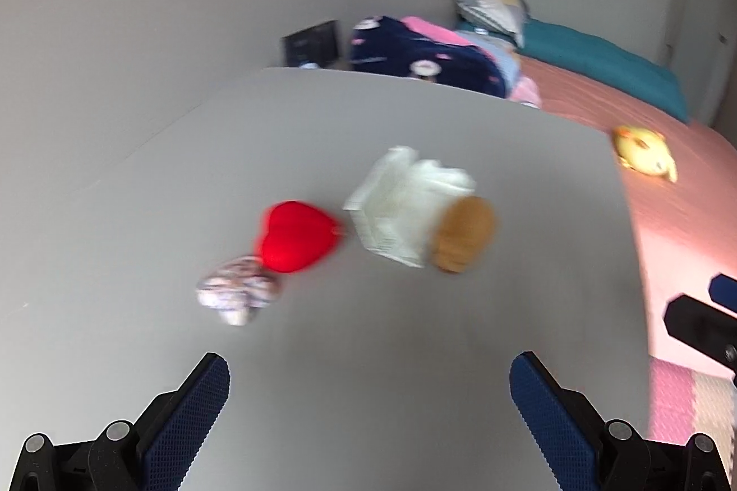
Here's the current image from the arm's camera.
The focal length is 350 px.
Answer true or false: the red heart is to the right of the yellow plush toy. false
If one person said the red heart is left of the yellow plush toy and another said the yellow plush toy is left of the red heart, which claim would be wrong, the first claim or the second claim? the second claim
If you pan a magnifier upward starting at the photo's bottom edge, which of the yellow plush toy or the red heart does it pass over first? the red heart
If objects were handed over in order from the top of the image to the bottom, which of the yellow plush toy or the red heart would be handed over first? the yellow plush toy
